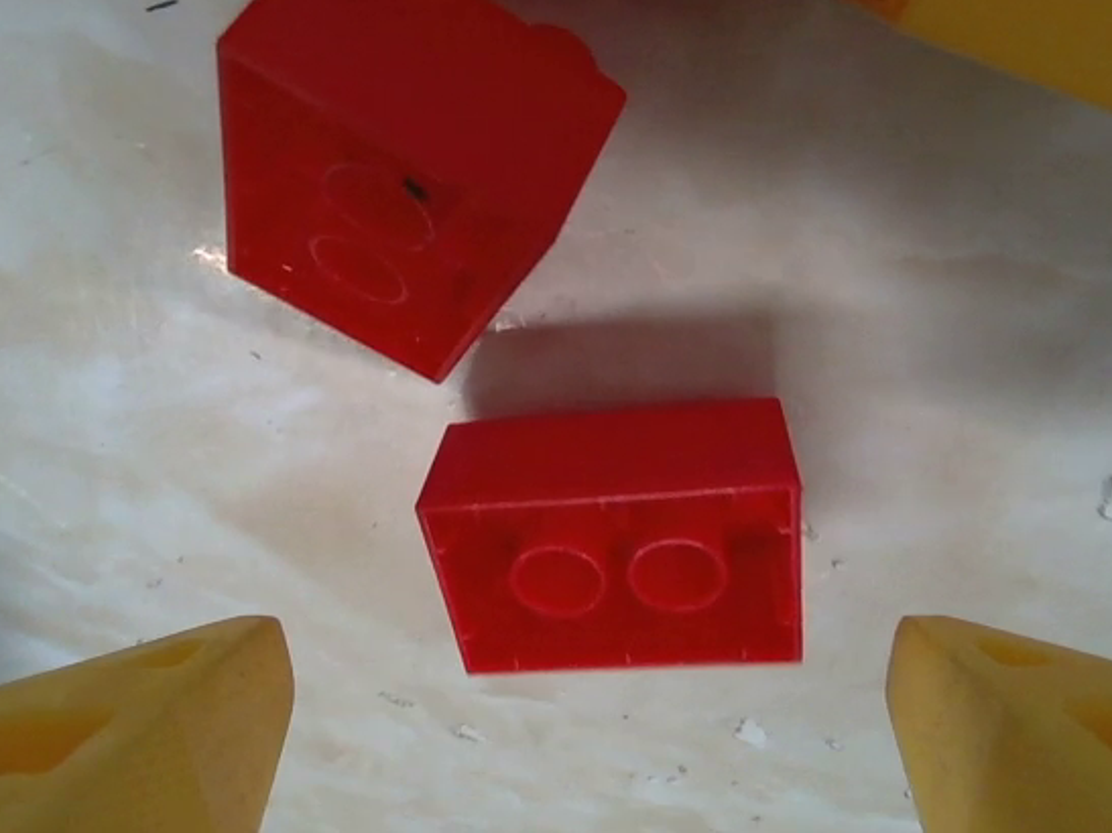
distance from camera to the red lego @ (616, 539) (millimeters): 104
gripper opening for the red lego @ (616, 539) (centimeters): 4.8
